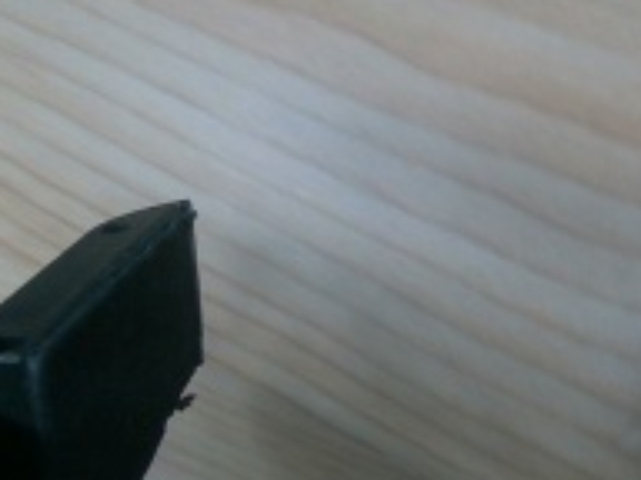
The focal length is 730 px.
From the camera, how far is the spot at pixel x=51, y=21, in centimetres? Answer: The spot at pixel x=51, y=21 sits about 15.5 centimetres away.
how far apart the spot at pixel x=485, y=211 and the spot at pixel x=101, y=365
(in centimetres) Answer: Roughly 7.4 centimetres.
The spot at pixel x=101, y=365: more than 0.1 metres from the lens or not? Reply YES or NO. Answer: NO
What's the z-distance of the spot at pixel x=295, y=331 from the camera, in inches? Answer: Somewhere near 4.7 inches.
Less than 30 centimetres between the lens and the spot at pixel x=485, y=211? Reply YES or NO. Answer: YES
